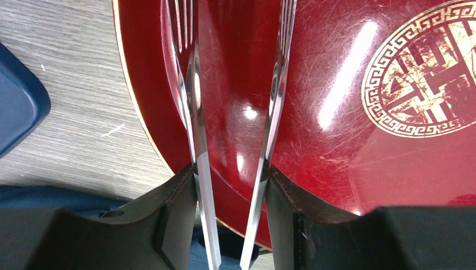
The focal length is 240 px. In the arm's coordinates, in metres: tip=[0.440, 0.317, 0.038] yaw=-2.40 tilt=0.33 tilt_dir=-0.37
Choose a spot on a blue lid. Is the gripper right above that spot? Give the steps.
Blue lid: at (25, 104)
Where the gripper would land: (234, 149)
Error right in the picture ≈ -0.138 m
Error up in the picture ≈ 0.029 m
Picture right, in the arm's axes = (cos(yaw), sin(yaw)) = (cos(-2.40), sin(-2.40)) = (-0.737, -0.675)
Picture up, in the arm's axes = (-sin(yaw), cos(yaw)) = (0.675, -0.737)
Move = error right * picture right + error up * picture up = -0.138 * (-0.737, -0.675) + 0.029 * (0.675, -0.737) = (0.121, 0.072) m
Goal = tip + move = (0.440, 0.317) + (0.121, 0.072) = (0.561, 0.389) m
Length of the move = sqrt(0.121^2 + 0.072^2) = 0.141 m
Lined up (within 0.02 m)? 0.141 >= 0.02, so no
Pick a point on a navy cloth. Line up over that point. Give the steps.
Navy cloth: at (90, 205)
Where the gripper would land: (234, 149)
Error right in the picture ≈ -0.126 m
Error up in the picture ≈ -0.068 m
Picture right, in the arm's axes = (cos(yaw), sin(yaw)) = (cos(-2.40), sin(-2.40)) = (-0.737, -0.675)
Picture up, in the arm's axes = (-sin(yaw), cos(yaw)) = (0.675, -0.737)
Move = error right * picture right + error up * picture up = -0.126 * (-0.737, -0.675) + (-0.068) * (0.675, -0.737) = (0.047, 0.135) m
Goal = tip + move = (0.440, 0.317) + (0.047, 0.135) = (0.487, 0.452) m
Length of the move = sqrt(0.047^2 + 0.135^2) = 0.143 m
Lined up to begin with (within 0.02 m)? 0.143 >= 0.02, so no
